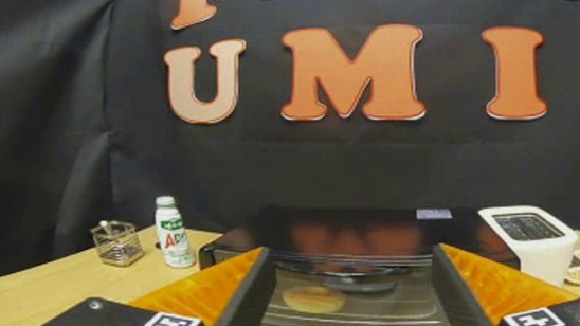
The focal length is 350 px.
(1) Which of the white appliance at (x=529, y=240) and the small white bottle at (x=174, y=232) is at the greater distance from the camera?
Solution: the small white bottle
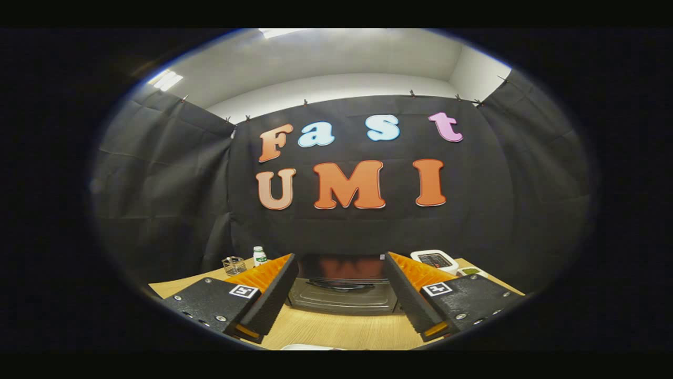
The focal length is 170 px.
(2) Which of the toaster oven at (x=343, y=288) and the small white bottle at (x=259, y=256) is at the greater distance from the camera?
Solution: the small white bottle
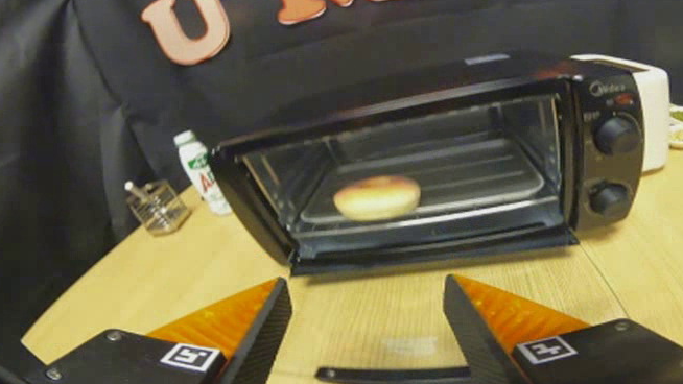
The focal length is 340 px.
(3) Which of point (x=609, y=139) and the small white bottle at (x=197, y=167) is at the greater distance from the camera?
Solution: the small white bottle at (x=197, y=167)
